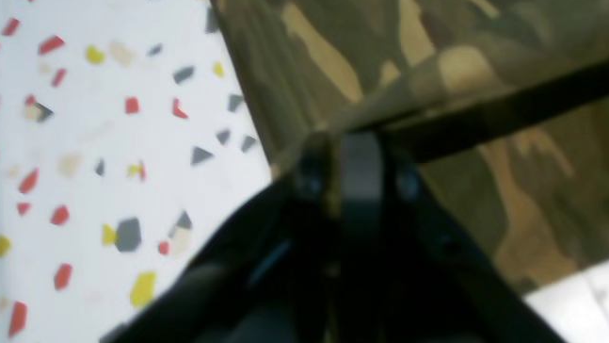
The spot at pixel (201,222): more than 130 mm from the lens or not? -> Yes.
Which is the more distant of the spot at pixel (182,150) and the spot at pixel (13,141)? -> spot at pixel (13,141)
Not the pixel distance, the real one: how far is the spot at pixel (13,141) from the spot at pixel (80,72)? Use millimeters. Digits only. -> 46
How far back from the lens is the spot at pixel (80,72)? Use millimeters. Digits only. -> 249
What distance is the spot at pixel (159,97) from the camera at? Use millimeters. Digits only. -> 228
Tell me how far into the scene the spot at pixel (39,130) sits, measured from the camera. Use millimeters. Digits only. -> 249
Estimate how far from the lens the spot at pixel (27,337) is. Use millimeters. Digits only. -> 215
